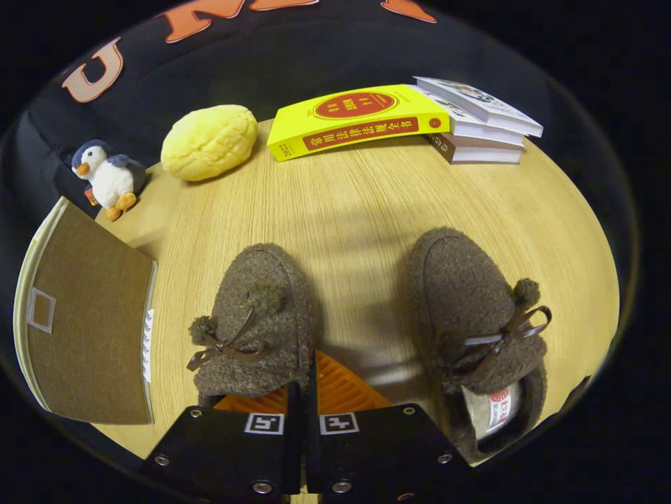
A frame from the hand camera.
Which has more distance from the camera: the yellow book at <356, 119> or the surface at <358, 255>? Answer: yellow book at <356, 119>
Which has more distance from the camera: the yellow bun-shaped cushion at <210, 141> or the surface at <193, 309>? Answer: yellow bun-shaped cushion at <210, 141>
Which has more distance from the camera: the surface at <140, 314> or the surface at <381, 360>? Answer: surface at <140, 314>
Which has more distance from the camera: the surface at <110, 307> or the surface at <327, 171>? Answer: surface at <327, 171>
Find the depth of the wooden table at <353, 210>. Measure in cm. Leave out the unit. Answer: 23.7
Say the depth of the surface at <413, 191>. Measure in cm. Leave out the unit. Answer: 23.9
